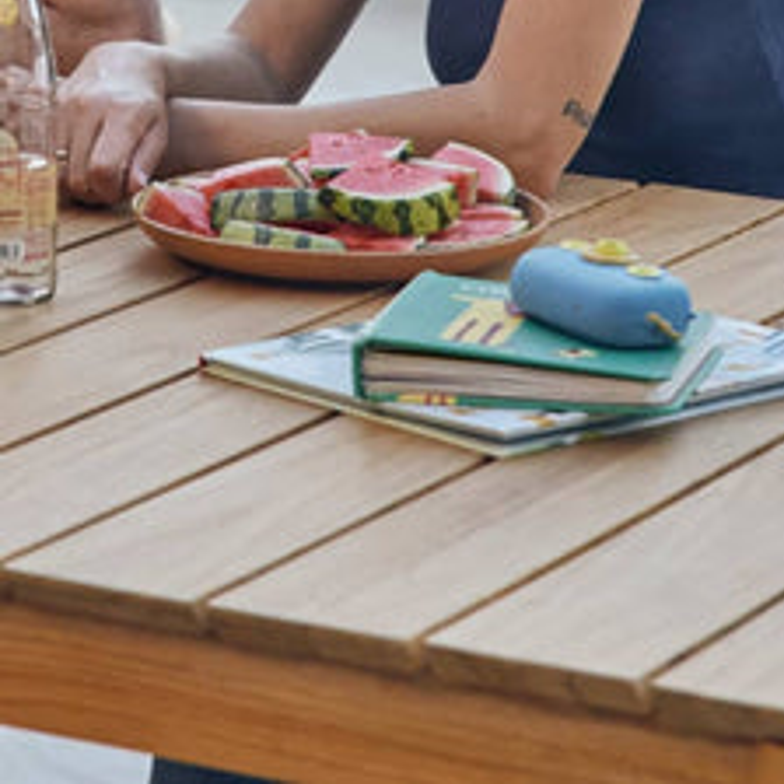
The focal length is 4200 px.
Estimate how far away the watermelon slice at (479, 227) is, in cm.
276.7
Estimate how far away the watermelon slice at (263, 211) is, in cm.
272.2
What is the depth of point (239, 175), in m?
2.82
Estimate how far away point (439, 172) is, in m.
2.80
